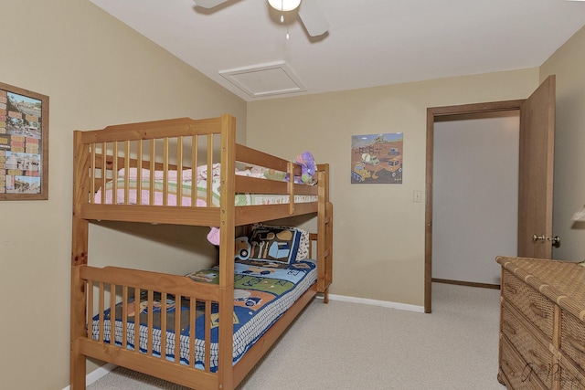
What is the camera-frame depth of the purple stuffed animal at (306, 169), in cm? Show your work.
Edge pixels: (305, 151), (305, 183)
Real size parallel to the image plane ≈ 27.5 cm
Size in pixels = 183 − 151 = 32 px
Focal length ≈ 290 px
Distance from the camera = focal length × real size ÷ size in pixels = 290 × 27.5 ÷ 32 = 249.2 cm
